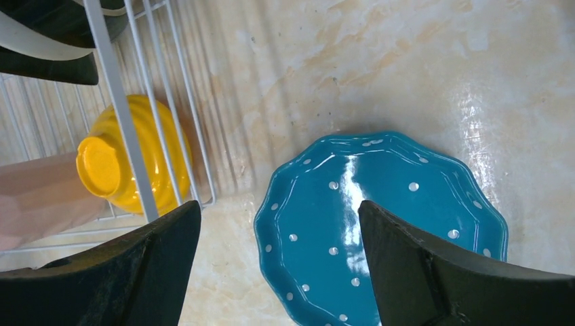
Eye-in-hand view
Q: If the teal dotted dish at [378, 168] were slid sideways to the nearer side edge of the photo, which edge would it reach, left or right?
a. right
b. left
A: a
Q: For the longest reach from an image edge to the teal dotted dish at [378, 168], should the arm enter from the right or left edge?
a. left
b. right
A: a
